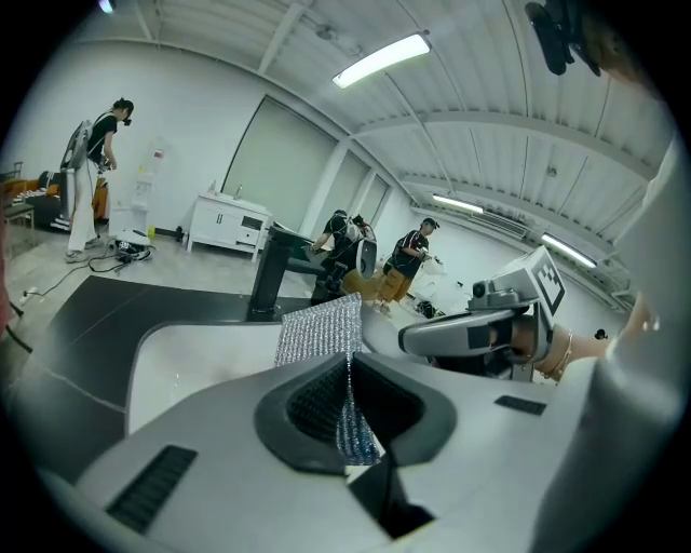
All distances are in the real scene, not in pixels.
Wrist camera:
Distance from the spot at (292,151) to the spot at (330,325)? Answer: approx 3.18 meters
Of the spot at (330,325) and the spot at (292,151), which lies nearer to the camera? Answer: Going with the spot at (330,325).
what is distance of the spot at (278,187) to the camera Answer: Its depth is about 2.46 meters.
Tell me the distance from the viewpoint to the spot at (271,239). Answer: It's roughly 0.28 meters from the lens.
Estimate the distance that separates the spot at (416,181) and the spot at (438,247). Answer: About 1.93 meters, straight-line.
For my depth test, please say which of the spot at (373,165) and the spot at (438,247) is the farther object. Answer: It's the spot at (438,247).
